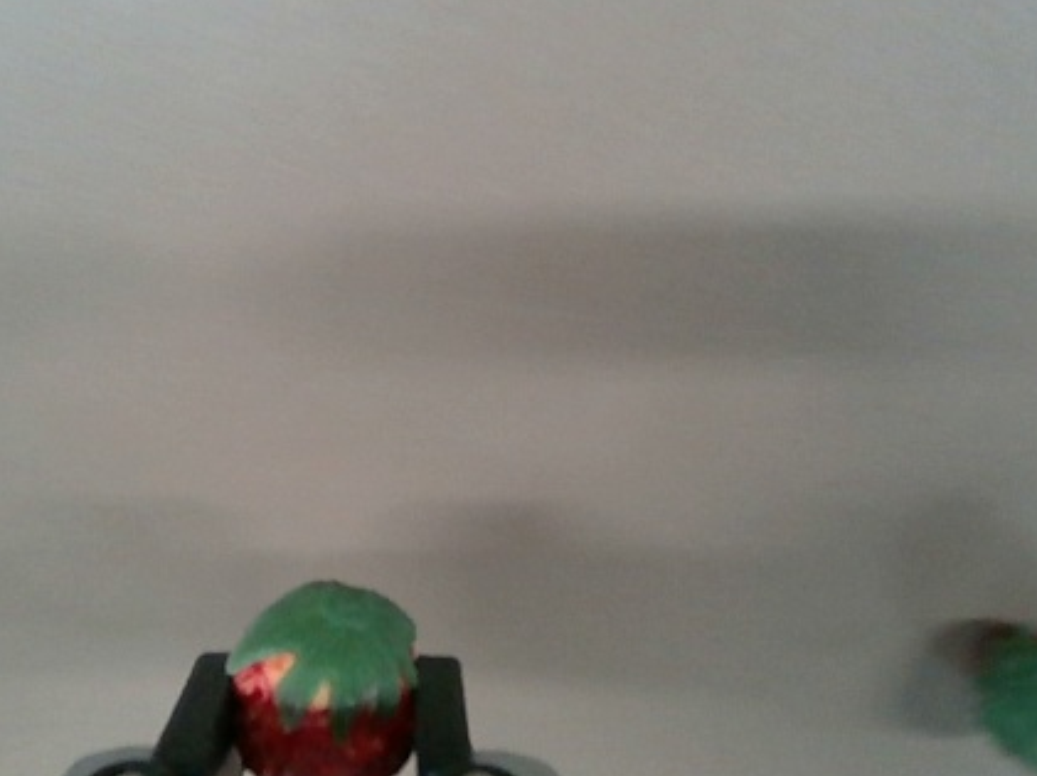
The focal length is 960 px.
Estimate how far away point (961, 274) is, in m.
0.196
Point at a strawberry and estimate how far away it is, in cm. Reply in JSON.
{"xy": [321, 671], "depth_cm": 13.7}
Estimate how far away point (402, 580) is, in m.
0.224
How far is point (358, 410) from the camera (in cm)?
21.2
